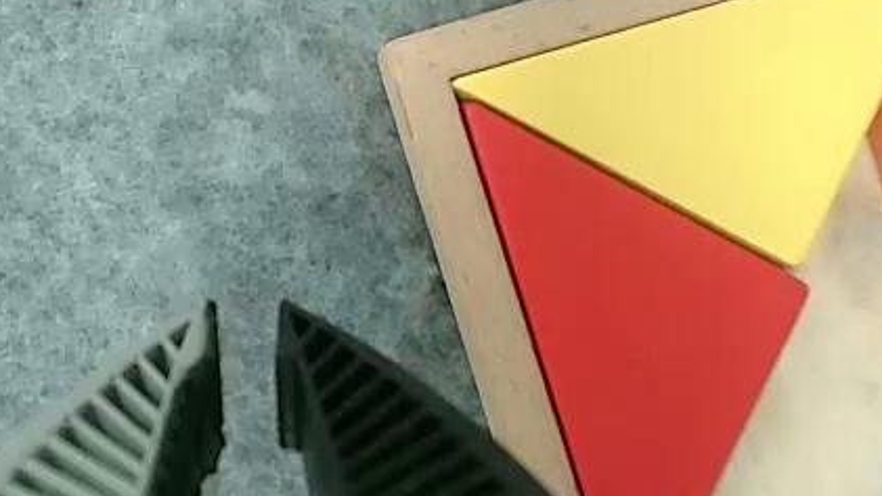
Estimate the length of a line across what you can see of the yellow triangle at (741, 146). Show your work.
True span ≈ 4.6 cm
Opposite edges: (703, 9), (772, 255)
Apparent span = √((772 − 703)² + (255 − 9)²) = 255 px
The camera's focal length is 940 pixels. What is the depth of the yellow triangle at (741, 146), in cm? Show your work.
Depth = focal length × true span / apparent span = 940 × 4.6 / 255 = 17.0 cm
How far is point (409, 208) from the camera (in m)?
0.172
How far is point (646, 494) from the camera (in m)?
0.161
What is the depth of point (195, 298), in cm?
17.0
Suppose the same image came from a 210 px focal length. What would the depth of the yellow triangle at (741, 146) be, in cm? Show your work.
Depth = focal length × true span / apparent span = 210 × 4.6 / 255 = 3.8 cm
